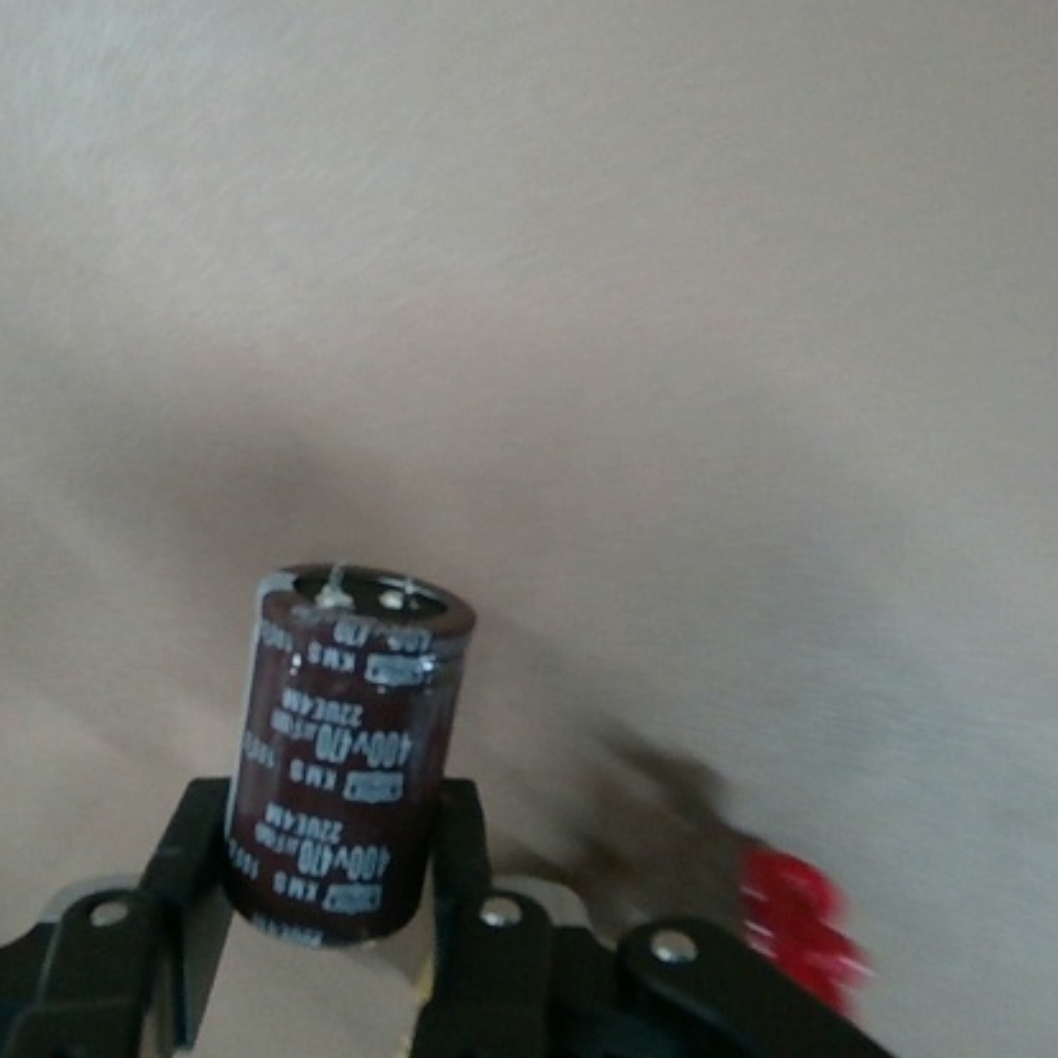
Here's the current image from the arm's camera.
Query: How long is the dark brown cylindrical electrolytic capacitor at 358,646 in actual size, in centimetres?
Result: I'd guess 5.0 centimetres.
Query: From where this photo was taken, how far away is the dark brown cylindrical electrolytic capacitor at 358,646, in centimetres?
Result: About 12.0 centimetres from the camera.
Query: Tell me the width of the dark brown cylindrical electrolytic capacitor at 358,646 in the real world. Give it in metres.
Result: About 0.026 metres across.
